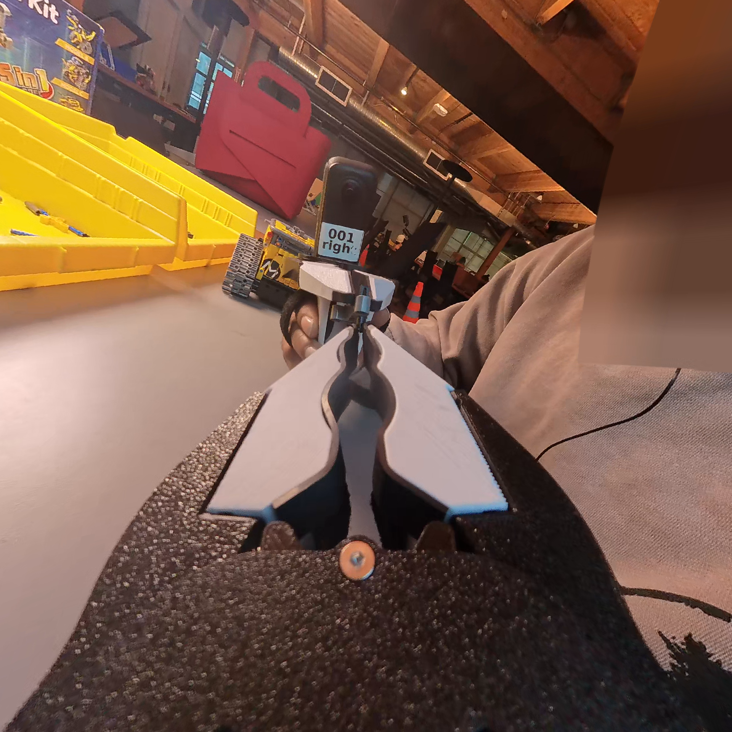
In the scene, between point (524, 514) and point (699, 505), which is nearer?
point (524, 514)

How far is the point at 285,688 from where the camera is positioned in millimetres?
39

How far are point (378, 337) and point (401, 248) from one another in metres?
1.501

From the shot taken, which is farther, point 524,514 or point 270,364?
point 270,364

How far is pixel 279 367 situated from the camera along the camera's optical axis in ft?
1.195

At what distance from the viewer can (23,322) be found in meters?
0.234

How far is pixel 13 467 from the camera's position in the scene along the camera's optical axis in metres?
0.157

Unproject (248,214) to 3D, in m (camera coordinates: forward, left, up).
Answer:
(0.562, 0.215, 0.278)

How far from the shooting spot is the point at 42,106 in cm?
42.9

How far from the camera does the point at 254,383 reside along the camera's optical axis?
315 millimetres

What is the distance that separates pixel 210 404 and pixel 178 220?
9.95 inches

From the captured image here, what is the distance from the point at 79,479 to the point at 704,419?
356mm

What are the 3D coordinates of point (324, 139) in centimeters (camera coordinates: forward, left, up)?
(91.2, 12.4, 67.2)

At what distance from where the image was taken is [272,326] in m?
0.448

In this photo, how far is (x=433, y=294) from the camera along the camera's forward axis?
3.789 m

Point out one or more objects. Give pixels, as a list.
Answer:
- beige sleeve (507, 314)

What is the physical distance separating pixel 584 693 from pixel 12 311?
370mm

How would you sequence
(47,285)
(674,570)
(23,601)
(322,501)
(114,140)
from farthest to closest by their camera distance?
(114,140) > (47,285) > (674,570) > (23,601) > (322,501)
